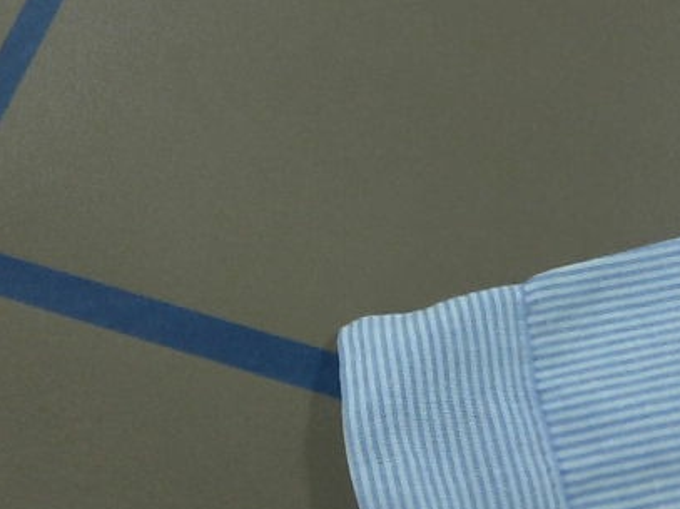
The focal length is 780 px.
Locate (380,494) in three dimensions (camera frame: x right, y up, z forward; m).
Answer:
(0.008, -0.049, 0.160)

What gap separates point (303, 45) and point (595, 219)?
9.1 centimetres

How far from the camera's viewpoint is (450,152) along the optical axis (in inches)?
7.78

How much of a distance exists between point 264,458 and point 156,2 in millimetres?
130

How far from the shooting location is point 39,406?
18.4cm

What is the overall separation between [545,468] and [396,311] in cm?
4.8

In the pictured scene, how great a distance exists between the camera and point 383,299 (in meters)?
0.186

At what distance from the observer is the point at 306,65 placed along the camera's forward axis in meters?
0.210

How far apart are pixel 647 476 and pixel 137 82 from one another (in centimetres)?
15.9

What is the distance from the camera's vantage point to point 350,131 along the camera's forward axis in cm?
20.2

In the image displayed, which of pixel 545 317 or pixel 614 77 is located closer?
pixel 545 317

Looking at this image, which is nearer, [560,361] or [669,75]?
[560,361]

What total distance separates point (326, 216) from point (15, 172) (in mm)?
82

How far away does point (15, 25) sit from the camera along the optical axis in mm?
221

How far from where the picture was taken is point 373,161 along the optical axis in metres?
0.198

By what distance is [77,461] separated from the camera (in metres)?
0.179

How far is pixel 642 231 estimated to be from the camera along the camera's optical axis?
187 mm

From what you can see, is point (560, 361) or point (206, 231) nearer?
point (560, 361)

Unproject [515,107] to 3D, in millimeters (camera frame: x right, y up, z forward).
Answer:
(46, 38, 200)

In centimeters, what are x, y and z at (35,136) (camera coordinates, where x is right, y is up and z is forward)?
(-8.0, 3.1, 20.8)
